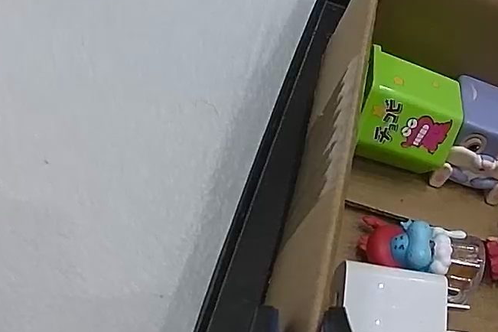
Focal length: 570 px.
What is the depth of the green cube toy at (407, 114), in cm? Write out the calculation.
Physical size ≈ 4.7 cm
Edges: (393, 164), (422, 67)
Apparent size = √((422 - 393)² + (164 - 67)²) = 101 px
Distance = focal length × physical size / apparent size = 570 × 4.7 / 101 = 26.5 cm
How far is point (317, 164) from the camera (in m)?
0.207
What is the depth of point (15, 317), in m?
0.216
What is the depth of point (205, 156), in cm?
27.3
